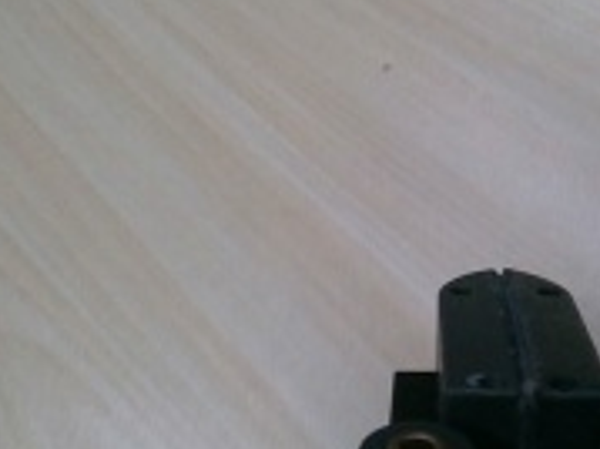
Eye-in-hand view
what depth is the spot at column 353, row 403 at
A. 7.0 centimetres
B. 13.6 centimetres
B

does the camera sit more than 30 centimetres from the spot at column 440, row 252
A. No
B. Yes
A

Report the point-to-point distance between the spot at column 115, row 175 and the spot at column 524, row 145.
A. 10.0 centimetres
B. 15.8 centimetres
A

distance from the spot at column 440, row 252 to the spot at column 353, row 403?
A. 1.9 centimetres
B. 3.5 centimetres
B

